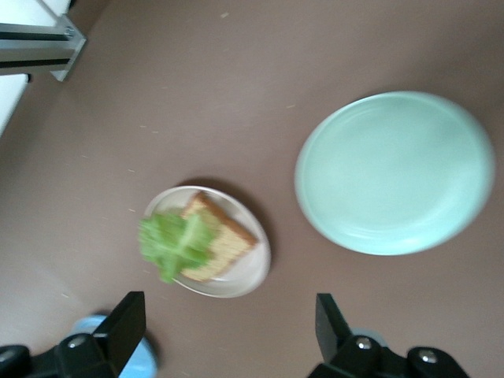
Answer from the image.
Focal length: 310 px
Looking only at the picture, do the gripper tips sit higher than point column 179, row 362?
Yes.
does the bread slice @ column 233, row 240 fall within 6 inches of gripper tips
No.
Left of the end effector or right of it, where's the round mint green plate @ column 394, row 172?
Right.
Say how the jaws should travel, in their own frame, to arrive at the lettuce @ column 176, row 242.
Left: 10.1 centimeters; down: 4.9 centimeters; forward: 28.1 centimeters.
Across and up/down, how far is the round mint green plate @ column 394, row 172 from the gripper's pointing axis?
Right: 17.8 centimeters; up: 5.7 centimeters.
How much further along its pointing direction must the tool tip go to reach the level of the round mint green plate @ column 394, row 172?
Approximately 19.8 centimeters.
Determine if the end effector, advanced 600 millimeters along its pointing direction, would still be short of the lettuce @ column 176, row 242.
No.
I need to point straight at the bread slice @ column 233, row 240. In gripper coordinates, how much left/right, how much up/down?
Left: 1.6 centimeters; down: 4.5 centimeters.
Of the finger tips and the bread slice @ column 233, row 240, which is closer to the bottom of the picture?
The finger tips.
